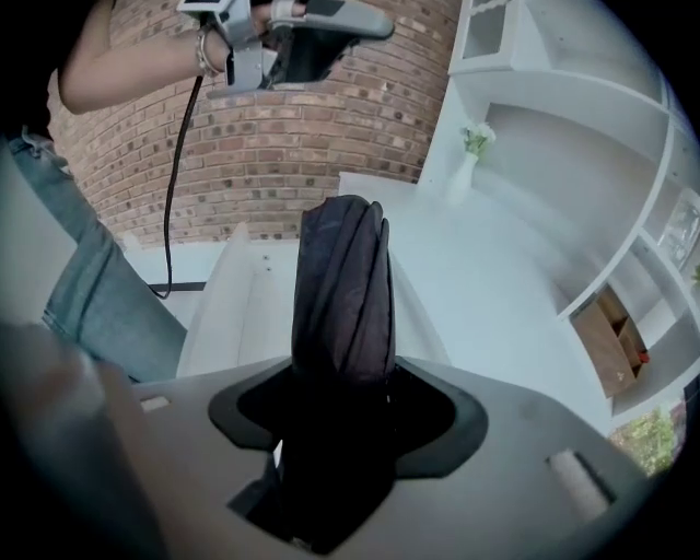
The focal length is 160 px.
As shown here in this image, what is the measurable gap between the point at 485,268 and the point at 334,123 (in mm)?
736

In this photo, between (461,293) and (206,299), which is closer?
(206,299)

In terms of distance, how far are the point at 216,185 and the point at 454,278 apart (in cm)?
95.6

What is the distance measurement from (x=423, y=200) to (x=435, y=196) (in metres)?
0.142

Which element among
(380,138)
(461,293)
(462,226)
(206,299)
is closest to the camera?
(206,299)

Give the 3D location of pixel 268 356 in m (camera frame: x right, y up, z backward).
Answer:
(-0.124, -0.124, -0.229)

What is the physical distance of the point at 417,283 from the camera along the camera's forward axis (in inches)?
8.97

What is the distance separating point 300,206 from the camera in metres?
0.770

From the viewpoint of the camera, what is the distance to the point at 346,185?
19.83 inches

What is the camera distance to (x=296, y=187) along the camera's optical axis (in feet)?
2.290

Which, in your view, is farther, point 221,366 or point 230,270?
point 230,270

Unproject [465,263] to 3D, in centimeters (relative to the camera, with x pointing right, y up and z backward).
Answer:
(23.3, 2.7, -28.7)

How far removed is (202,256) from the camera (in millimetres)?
829

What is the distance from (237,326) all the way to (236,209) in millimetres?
724

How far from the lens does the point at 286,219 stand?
0.804 metres

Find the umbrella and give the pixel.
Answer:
(343, 280)

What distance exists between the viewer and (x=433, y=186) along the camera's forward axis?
0.661m

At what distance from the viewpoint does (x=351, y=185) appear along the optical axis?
0.487m

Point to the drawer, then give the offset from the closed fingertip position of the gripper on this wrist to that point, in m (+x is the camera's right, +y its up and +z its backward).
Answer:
(231, 316), offset (-0.174, -0.009, -0.115)
